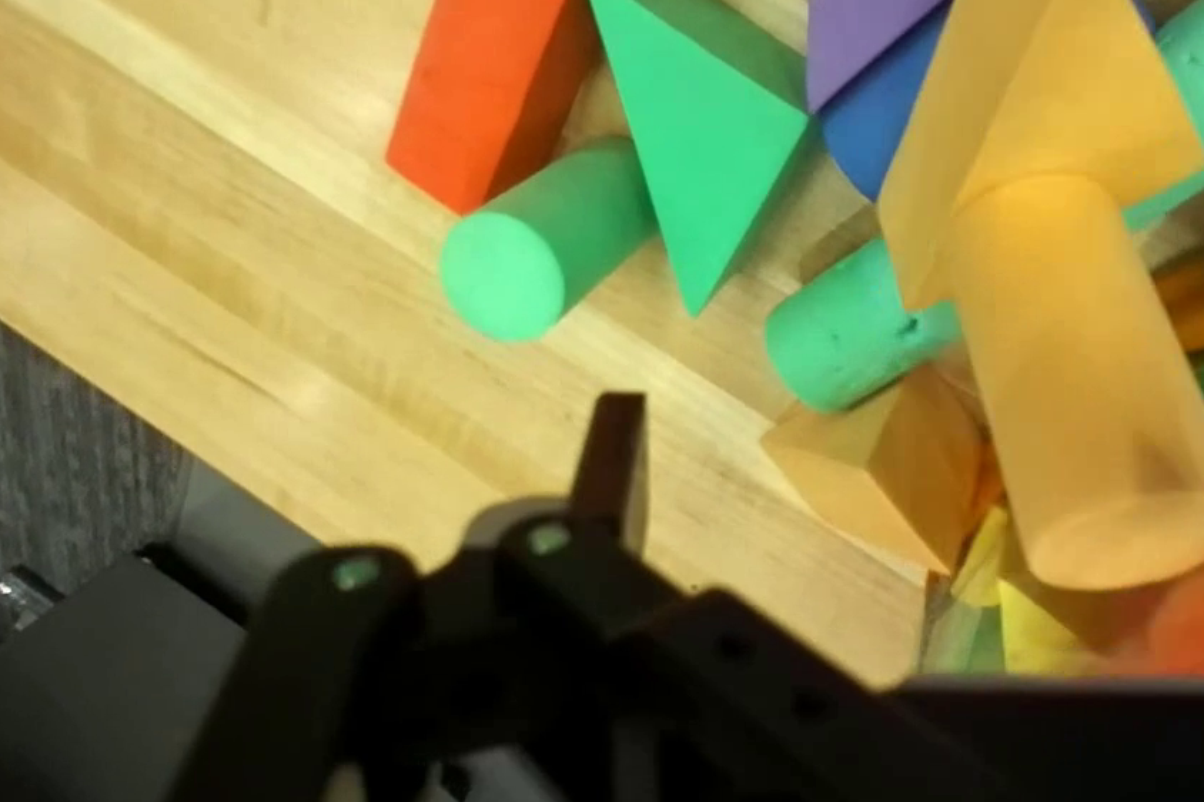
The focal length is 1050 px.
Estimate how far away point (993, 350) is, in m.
0.205
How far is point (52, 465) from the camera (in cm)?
248.7
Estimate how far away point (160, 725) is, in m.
2.129
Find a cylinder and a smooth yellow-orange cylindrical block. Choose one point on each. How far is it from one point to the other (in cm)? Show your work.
Cylinder: pixel (551, 236), depth ≈ 27.7 cm
Smooth yellow-orange cylindrical block: pixel (1096, 410), depth ≈ 18.4 cm
Gap in the image plane ≈ 12.0 cm
Depth gap = 27.7 − 18.4 = 9.3 cm
Total distance = √(gap in the image plane² + depth gap²) = √(12.0² + 9.3²) = 15.2 cm
